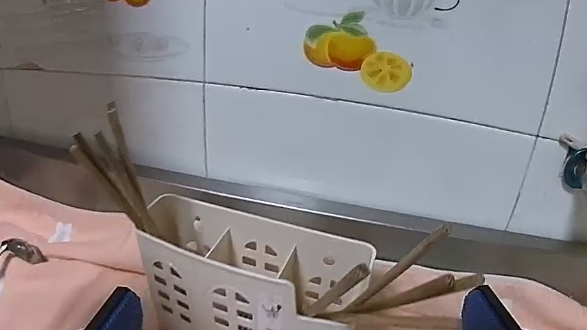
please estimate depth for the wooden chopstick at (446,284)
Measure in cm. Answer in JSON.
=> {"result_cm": 22.9}
